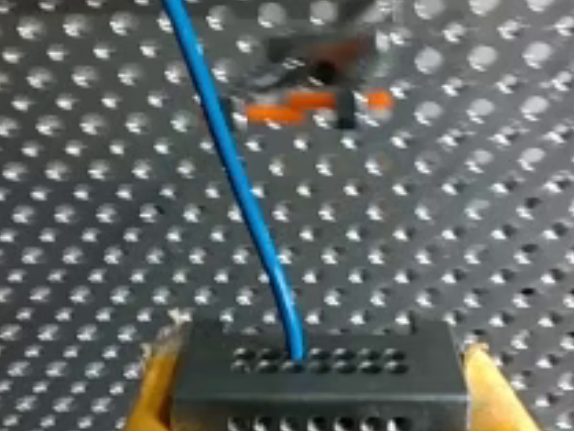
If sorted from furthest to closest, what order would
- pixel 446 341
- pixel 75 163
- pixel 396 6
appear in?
pixel 75 163 → pixel 396 6 → pixel 446 341

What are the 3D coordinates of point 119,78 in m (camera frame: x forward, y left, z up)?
(0.345, 0.069, 0.056)

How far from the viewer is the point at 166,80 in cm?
34.1

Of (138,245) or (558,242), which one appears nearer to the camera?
(558,242)

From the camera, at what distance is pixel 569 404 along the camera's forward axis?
35.8 centimetres

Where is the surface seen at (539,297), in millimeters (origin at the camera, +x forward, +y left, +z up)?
(343, -106, -34)

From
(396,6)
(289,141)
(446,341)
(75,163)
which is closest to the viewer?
(446,341)

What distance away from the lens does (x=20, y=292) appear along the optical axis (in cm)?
39.1

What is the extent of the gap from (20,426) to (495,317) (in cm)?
24.4

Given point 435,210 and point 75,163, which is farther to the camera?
point 75,163

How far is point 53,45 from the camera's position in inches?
13.61

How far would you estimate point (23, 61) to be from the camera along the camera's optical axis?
35.1cm

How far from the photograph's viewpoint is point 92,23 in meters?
0.340

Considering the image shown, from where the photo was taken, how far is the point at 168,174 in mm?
355

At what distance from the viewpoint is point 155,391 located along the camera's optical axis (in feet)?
0.403

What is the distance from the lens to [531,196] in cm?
32.9

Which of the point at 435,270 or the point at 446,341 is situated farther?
the point at 435,270

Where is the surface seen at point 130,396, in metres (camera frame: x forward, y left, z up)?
(0.401, 0.076, -0.088)

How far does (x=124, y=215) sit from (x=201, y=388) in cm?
26.0

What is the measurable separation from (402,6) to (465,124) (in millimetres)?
51

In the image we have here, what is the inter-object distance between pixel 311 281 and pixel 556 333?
4.20 inches

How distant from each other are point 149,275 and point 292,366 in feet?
0.865

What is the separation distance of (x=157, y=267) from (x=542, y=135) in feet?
0.571
